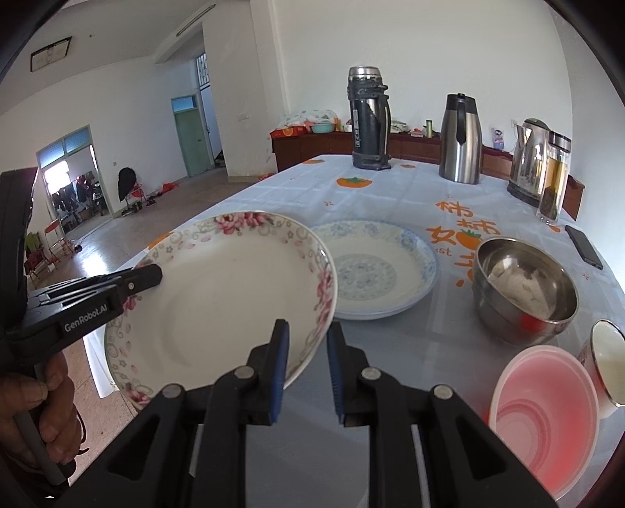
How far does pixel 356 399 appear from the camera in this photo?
0.066 meters

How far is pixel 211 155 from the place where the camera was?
5.686m

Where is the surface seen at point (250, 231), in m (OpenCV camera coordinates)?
(-0.048, -0.032, 0.202)

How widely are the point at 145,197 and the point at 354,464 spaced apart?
5.584 m

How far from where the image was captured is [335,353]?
8.9 centimetres

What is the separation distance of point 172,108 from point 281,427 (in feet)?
21.304

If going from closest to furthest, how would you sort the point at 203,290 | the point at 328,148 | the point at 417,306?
the point at 203,290 → the point at 417,306 → the point at 328,148

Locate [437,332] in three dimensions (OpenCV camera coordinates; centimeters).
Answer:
(11.9, 5.8, 18.9)

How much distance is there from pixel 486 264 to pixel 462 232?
15.7 centimetres

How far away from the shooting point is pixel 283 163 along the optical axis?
108.75 inches

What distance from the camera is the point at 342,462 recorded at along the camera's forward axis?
0.115 metres

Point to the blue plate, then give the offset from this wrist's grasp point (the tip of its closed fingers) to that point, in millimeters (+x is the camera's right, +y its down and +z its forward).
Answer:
(375,270), offset (78, -34, 136)

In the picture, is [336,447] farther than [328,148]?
No

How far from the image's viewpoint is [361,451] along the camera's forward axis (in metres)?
0.120

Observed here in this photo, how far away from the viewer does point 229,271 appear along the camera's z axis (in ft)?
0.616

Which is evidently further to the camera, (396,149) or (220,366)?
(396,149)

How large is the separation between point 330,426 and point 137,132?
19.342ft

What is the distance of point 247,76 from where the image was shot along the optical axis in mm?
2625
